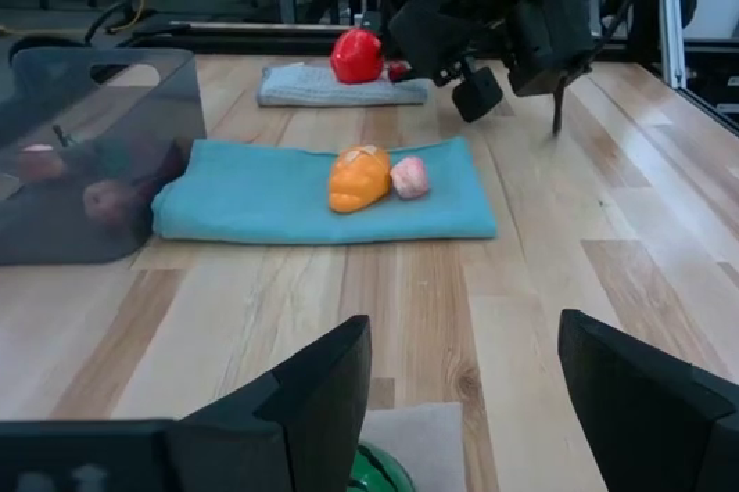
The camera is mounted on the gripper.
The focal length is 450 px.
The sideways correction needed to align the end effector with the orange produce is 5.6 cm to the left.
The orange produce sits 32.4 cm from the camera.
